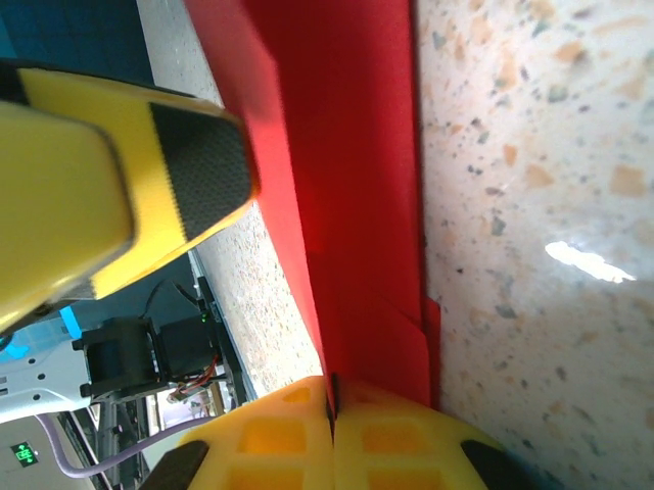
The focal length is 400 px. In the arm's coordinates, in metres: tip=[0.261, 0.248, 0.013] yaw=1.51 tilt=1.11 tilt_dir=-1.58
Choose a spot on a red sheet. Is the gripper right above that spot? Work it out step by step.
Red sheet: pixel (314, 74)
Spot straight below the gripper: (378, 379)
Offset right in the image ≈ -0.008 m
Offset up in the image ≈ 0.069 m
Image right, in the arm's axes = (cos(yaw), sin(yaw)) = (cos(1.51), sin(1.51)) = (0.061, 0.998)
Image up, in the arm's axes = (-sin(yaw), cos(yaw)) = (-0.998, 0.061)
Move = offset right * image right + offset up * image up = -0.008 * (0.061, 0.998) + 0.069 * (-0.998, 0.061) = (-0.069, -0.004) m
New position = tip + move = (0.261, 0.248) + (-0.069, -0.004) = (0.192, 0.244) m
Distance to move = sqrt((-0.069)^2 + (-0.004)^2) = 0.069 m
Lined up (within 0.02 m)? 0.069 >= 0.02, so no
